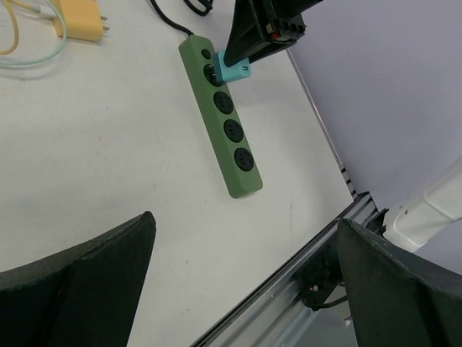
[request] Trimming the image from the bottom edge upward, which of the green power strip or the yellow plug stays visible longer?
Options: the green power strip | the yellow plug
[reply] the yellow plug
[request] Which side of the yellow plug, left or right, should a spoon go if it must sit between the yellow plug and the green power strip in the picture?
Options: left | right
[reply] right
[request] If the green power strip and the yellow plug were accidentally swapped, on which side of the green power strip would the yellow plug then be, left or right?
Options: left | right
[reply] right
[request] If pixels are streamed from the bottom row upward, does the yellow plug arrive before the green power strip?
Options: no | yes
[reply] no
